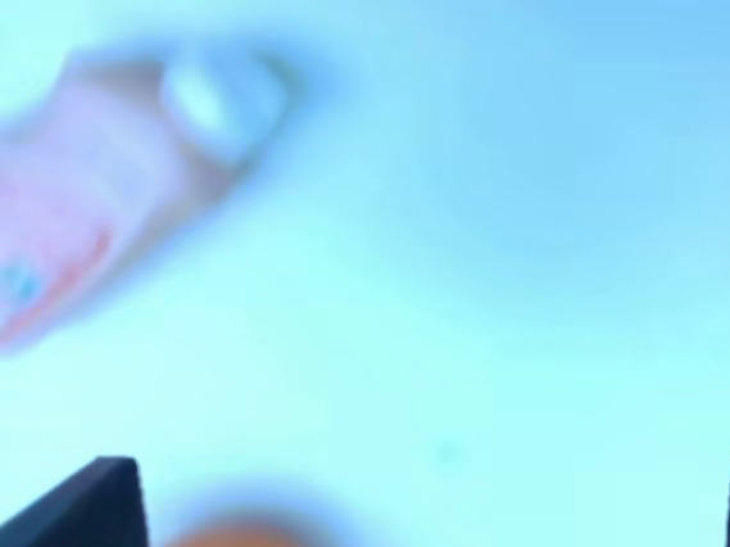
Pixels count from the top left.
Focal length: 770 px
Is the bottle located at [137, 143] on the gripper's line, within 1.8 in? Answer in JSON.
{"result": false}
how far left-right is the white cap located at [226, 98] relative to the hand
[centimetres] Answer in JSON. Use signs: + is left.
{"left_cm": 5.5}
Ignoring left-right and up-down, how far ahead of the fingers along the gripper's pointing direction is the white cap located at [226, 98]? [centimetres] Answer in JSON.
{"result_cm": 12.2}
